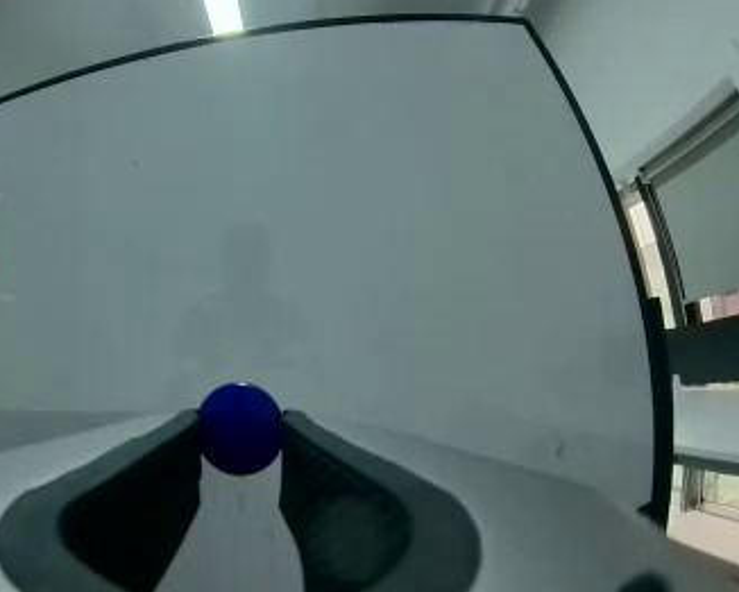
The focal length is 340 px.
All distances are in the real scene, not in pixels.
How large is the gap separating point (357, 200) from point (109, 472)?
0.45m

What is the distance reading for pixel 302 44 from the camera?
0.51 metres

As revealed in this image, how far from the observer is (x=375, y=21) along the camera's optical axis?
1.770 feet

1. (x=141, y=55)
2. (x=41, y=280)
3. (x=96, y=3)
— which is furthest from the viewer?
(x=96, y=3)

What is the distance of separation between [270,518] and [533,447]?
0.34m

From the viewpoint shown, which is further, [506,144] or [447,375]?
[506,144]

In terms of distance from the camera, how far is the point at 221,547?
1.204ft

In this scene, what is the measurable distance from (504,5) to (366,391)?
224.1 centimetres

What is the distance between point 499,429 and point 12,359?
2.320ft

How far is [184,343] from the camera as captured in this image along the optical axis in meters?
0.40

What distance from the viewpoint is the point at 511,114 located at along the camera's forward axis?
544 millimetres

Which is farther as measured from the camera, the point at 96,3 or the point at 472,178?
the point at 96,3

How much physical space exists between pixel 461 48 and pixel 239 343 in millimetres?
628

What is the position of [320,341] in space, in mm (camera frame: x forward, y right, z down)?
(430, -58, 57)

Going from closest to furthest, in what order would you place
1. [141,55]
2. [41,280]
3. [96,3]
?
[41,280] < [141,55] < [96,3]

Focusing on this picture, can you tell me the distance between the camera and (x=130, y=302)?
1.276 feet

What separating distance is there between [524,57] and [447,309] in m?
0.51

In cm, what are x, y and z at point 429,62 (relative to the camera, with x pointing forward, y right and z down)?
(53.8, 12.9, -39.1)

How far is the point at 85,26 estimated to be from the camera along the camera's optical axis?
58.63 inches

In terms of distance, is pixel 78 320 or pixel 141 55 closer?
pixel 78 320

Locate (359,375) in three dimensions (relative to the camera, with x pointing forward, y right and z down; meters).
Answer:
(0.432, -0.010, 0.097)

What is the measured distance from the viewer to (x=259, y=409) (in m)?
0.11

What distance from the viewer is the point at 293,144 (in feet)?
1.54
